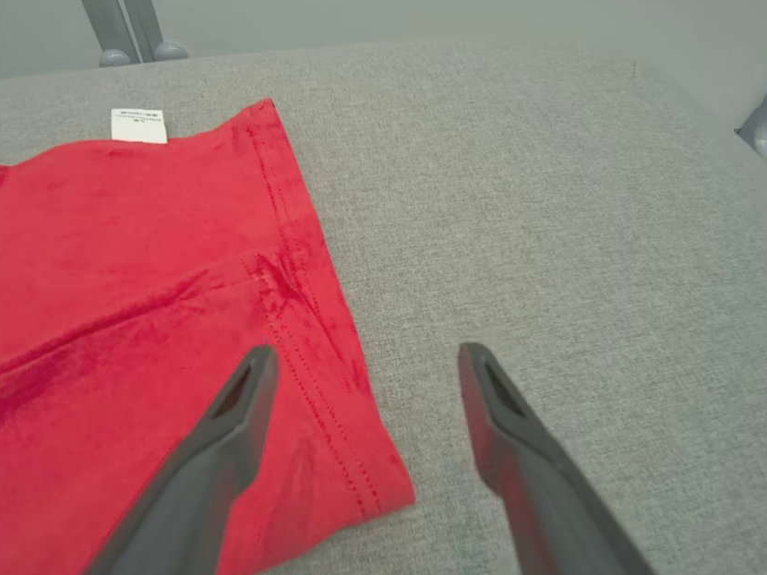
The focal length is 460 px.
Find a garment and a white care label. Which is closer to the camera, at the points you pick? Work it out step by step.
Garment: pixel (23, 306), depth ≈ 17.7 cm
White care label: pixel (138, 125), depth ≈ 23.8 cm
Compare the depths: 17.7 < 23.8
Closer to the camera: garment
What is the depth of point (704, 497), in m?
0.162
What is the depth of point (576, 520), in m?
0.065
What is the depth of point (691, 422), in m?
0.176
